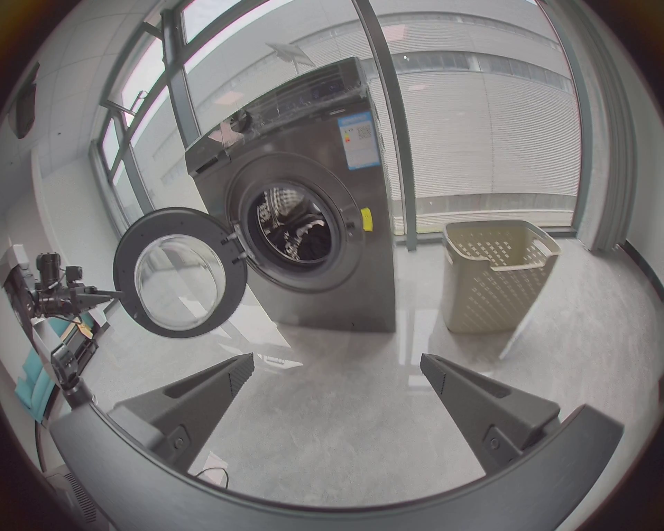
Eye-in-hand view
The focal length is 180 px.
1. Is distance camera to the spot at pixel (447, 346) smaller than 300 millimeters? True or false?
False
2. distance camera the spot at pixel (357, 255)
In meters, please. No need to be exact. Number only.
0.49
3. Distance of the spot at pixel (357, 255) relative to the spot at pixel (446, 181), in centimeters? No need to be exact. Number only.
86
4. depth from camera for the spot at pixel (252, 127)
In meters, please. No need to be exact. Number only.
0.34
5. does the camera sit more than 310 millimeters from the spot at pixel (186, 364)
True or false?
True
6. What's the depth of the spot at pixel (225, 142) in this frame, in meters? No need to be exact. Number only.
0.37
